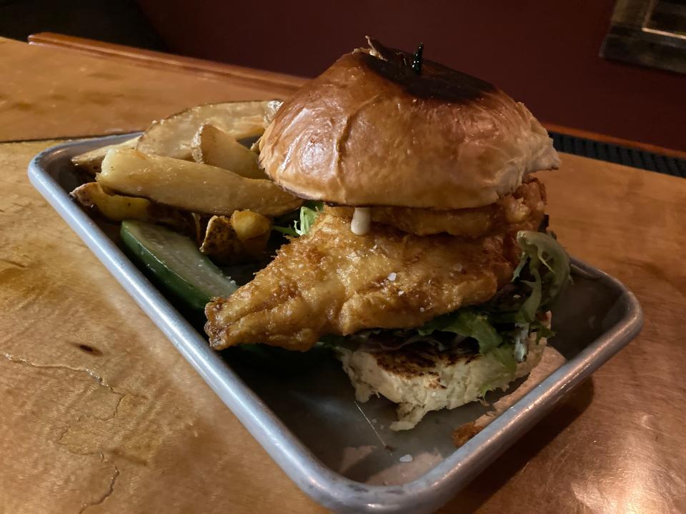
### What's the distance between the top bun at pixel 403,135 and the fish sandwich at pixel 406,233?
1.7 inches.

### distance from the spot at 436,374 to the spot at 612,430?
3.0 inches.

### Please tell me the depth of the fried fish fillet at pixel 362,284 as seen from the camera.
11.3 inches.

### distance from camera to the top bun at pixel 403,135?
11.0 inches.

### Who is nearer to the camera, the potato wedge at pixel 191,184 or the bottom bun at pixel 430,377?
The bottom bun.

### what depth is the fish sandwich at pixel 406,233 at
12.0 inches.

